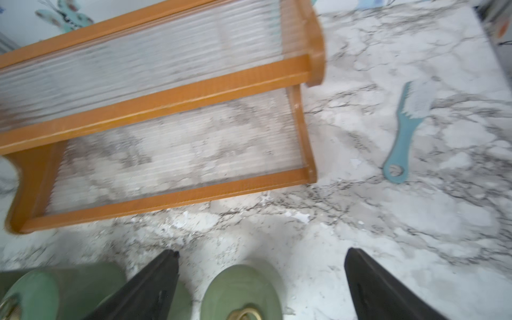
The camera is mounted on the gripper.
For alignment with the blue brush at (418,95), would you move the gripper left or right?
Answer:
right
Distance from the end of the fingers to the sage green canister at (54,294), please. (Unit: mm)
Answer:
226 millimeters
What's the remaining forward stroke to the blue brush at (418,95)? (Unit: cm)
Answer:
21.3 centimeters
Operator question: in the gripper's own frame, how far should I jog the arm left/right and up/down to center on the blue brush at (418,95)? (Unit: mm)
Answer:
235 millimeters right, 49 millimeters up
